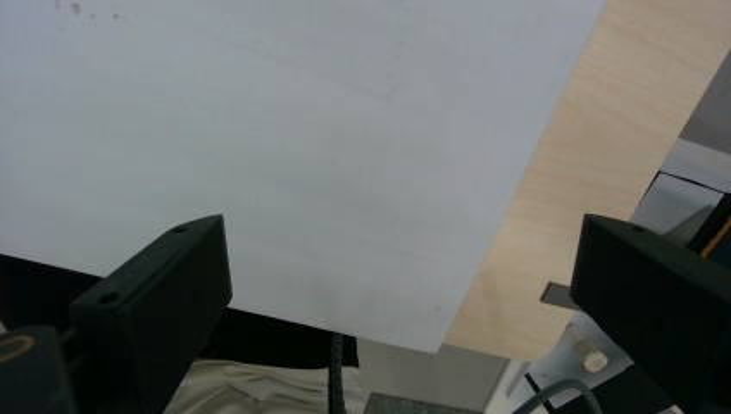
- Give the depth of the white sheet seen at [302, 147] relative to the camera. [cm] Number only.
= 30.0
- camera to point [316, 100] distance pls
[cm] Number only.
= 29.0
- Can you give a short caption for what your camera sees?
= Gripper over a mostly bare work table
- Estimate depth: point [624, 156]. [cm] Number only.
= 34.2
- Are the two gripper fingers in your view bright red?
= No, they're black.
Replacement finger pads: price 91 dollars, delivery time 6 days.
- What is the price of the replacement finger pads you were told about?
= 91 dollars
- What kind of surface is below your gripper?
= It is a light wood-grain tabletop, largely covered by a white sheet.
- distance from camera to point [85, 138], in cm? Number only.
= 28.9
